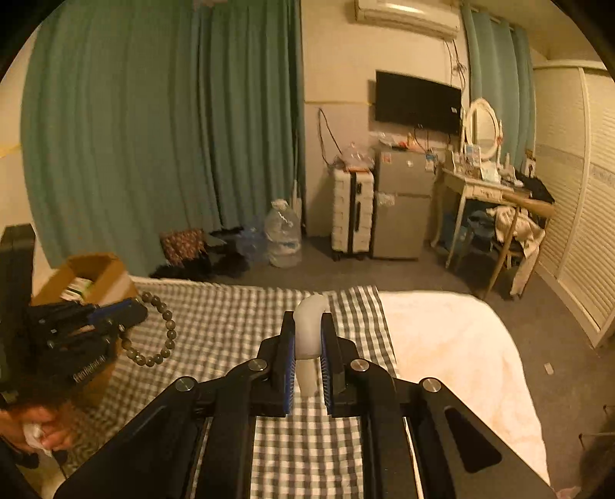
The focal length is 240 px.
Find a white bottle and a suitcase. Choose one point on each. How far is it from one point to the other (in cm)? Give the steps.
White bottle: at (283, 226), depth ≈ 147.9 cm
Suitcase: at (353, 189), depth ≈ 143.6 cm
Gap across the image ≈ 50.1 cm
Depth gap = 147.9 - 143.6 = 4.3 cm
Straight-line distance = √(gap across the image² + depth gap²) = √(50.1² + 4.3²) = 50.3 cm
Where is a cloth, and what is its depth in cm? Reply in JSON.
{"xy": [447, 336], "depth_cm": 35.6}
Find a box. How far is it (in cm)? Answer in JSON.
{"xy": [112, 286], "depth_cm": 30.6}
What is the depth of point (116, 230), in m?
0.965
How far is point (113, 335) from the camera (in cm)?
12.3
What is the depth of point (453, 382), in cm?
27.7
